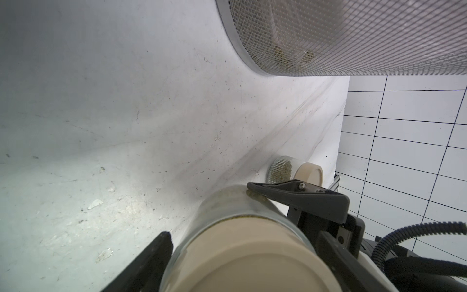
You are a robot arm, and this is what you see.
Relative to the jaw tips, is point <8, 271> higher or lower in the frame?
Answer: lower
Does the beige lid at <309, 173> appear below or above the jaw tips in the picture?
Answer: above
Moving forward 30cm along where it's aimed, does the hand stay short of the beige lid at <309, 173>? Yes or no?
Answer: no
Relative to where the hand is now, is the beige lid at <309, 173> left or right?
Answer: right
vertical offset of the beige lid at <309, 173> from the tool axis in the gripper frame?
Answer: down by 6.7cm
